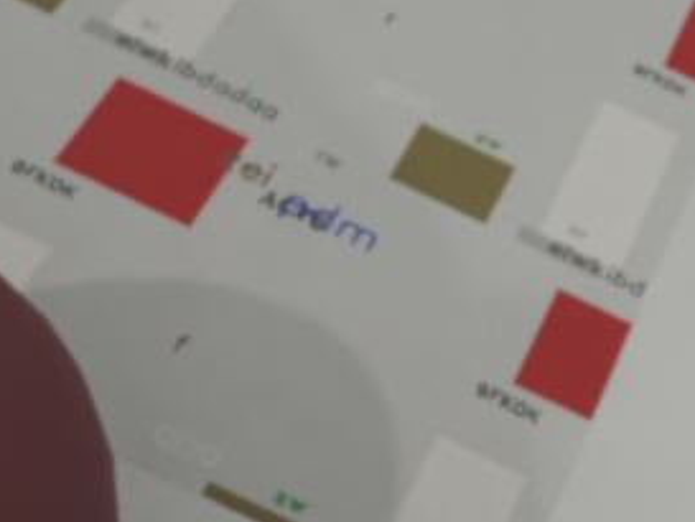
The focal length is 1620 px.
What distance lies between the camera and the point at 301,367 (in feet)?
0.76

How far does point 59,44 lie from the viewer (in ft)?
0.84

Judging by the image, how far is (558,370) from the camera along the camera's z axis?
0.780ft

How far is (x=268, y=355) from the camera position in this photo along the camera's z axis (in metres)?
0.23

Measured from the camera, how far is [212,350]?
0.23 m

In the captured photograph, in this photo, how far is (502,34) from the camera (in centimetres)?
27.6

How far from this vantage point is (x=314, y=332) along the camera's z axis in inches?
9.21

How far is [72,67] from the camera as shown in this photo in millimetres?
254
